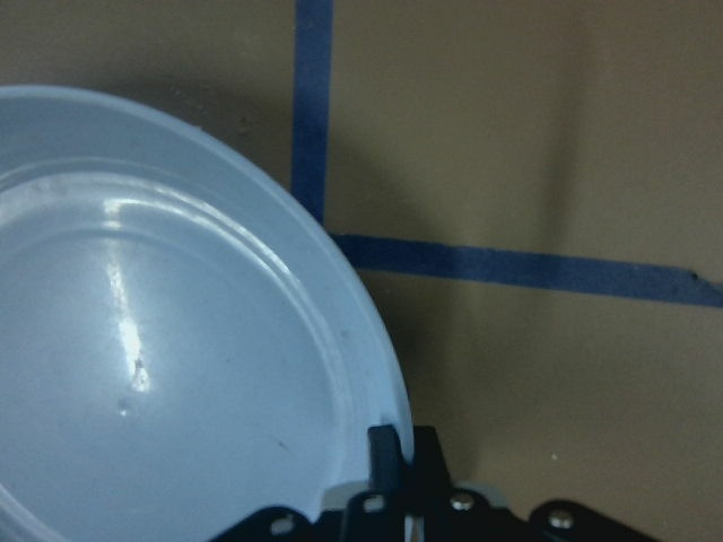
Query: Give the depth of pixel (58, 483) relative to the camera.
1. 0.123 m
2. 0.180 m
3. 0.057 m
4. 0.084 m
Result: 2
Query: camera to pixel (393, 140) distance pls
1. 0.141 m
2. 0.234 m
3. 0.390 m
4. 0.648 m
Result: 1
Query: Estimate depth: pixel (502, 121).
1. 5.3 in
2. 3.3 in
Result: 1
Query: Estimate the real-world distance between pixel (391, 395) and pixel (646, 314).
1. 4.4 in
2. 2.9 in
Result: 2
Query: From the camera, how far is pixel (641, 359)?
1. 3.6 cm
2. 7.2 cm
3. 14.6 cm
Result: 3
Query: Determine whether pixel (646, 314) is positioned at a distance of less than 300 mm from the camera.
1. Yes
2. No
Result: 1
